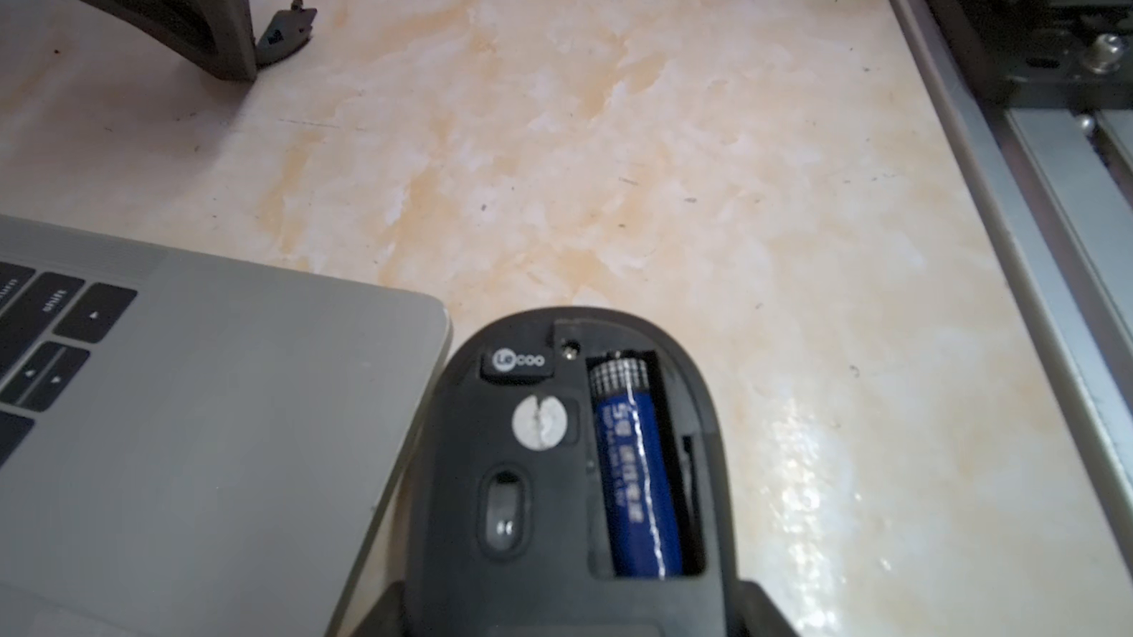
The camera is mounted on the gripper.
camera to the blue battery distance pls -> 8.1 cm
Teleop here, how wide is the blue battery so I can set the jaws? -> 1.1 cm
